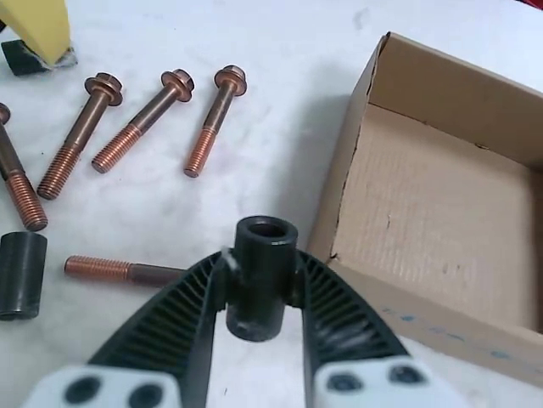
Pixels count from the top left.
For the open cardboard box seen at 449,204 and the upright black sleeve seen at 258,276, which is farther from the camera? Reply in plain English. From the camera's viewpoint, the farther of the open cardboard box seen at 449,204 and the upright black sleeve seen at 258,276 is the open cardboard box.
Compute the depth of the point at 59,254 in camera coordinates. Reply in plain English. The distance between the lens and the point at 59,254 is 18.4 cm.
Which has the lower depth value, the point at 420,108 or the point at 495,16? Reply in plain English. Looking at the point at 420,108 and the point at 495,16, what sits nearer the lens is the point at 420,108.
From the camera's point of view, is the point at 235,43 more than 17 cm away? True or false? true
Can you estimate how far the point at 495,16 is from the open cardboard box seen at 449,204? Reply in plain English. Going straight from the open cardboard box seen at 449,204 to the point at 495,16 covers 25.0 cm.
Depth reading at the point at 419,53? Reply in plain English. The point at 419,53 sits 22.3 cm from the camera.
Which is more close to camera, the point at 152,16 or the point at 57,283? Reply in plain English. Comparing how far the point at 152,16 and the point at 57,283 are from the camera, the nearer is the point at 57,283.
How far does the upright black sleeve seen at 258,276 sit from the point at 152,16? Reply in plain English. The real-world distance between the point at 152,16 and the upright black sleeve seen at 258,276 is approximately 23.4 cm.
